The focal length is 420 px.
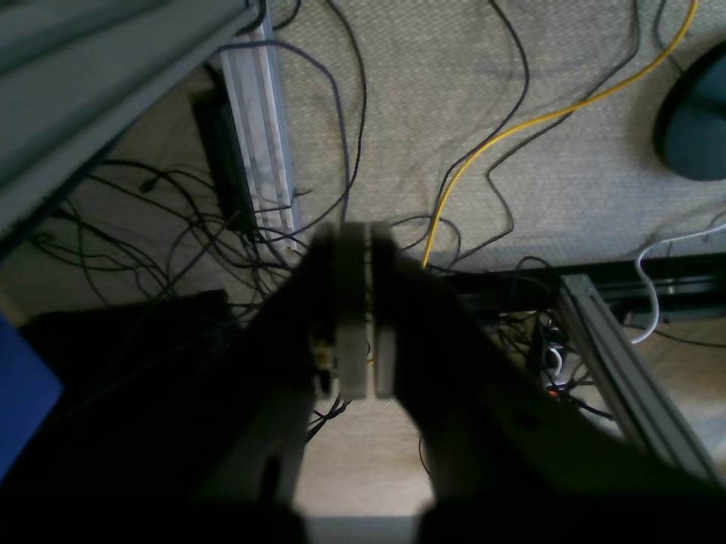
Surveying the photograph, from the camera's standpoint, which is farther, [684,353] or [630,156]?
[684,353]

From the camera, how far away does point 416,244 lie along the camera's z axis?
2.483 ft

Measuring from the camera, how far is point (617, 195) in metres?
0.69

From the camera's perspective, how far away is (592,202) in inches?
27.58

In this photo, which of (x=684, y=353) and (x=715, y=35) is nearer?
(x=715, y=35)

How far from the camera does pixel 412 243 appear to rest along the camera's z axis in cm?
75.4

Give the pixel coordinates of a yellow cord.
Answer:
[523,125]

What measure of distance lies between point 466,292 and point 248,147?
461 millimetres

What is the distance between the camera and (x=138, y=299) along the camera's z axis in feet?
2.74

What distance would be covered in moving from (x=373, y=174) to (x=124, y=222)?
17.11 inches

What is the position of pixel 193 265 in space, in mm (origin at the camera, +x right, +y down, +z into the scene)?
(-317, -12, 775)

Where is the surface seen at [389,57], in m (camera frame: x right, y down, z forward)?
(0.034, -0.281, 0.544)

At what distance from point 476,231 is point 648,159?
0.936 ft

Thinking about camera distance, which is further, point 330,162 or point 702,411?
point 702,411

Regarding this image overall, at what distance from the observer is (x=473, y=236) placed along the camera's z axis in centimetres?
74.6

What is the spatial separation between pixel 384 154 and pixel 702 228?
596 mm

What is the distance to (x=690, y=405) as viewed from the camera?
1079 millimetres

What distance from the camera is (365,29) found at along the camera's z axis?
52.1 centimetres
